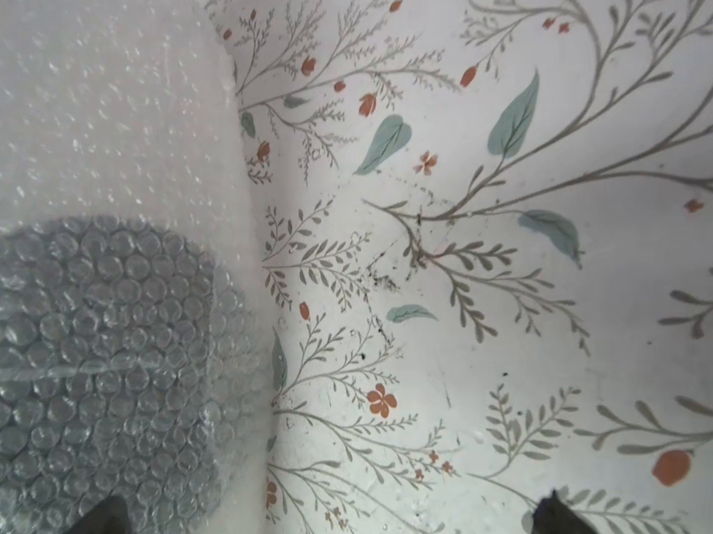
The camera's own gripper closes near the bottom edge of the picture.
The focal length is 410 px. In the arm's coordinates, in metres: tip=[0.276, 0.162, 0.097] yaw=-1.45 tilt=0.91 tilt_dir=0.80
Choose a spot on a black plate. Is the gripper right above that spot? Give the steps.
Black plate: at (79, 374)
Where the gripper would land: (474, 467)
Gap right in the image: about -0.113 m
Gap up in the image: about 0.031 m
Image right, in the arm's axes = (cos(yaw), sin(yaw)) = (cos(-1.45), sin(-1.45)) = (0.121, -0.993)
Image up, in the arm's axes = (-sin(yaw), cos(yaw)) = (0.993, 0.121)
Move = gap right * image right + gap up * image up = -0.113 * (0.121, -0.993) + 0.031 * (0.993, 0.121) = (0.017, 0.116) m
New position = tip + move = (0.276, 0.162) + (0.017, 0.116) = (0.293, 0.278) m
Length of the move = sqrt(0.017^2 + 0.116^2) = 0.117 m
Lined up (within 0.02 m)? 0.117 >= 0.02, so no
